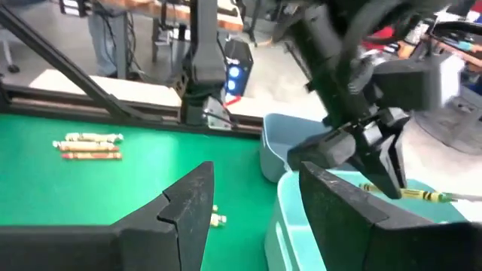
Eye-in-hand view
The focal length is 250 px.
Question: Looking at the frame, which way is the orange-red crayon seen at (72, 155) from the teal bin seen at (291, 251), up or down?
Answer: Up.

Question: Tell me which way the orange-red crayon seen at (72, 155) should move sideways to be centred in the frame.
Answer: Right.

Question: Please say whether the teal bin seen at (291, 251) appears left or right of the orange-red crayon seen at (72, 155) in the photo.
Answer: Right.

